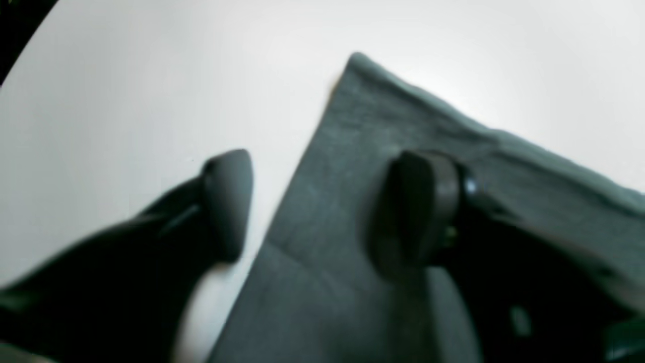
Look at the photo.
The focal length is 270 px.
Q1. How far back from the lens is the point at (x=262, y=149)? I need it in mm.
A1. 128 millimetres.

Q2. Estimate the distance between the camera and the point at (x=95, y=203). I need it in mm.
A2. 125 millimetres.

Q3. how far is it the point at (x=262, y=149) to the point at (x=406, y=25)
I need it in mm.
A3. 98 millimetres.

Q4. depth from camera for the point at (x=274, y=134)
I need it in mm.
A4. 130 millimetres.

